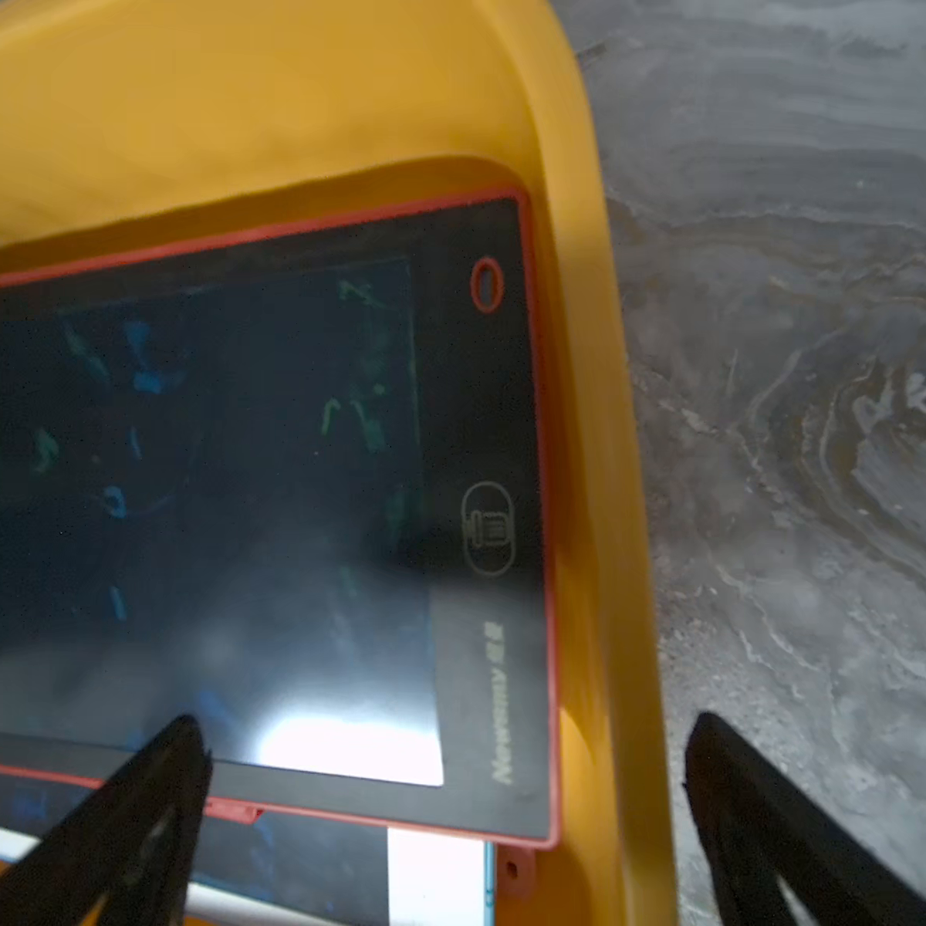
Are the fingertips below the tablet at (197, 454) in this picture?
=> Yes.
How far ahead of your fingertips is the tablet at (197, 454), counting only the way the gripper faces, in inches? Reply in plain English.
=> Along the gripper's pointing direction, the tablet at (197, 454) lies ahead of the fingertips by 2.2 inches.
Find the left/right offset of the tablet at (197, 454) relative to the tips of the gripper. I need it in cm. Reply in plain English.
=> The lateral move that lines the hand up with the tablet at (197, 454) is 6.6 centimetres to the left.
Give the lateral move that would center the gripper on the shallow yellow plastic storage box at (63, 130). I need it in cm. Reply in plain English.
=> Compared with the fingertips, the shallow yellow plastic storage box at (63, 130) sits off to the side by 9.3 centimetres to the left.
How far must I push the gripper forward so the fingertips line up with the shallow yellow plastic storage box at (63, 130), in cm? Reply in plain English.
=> The approach-axis offset between the TCP and the shallow yellow plastic storage box at (63, 130) is 7.8 centimetres.
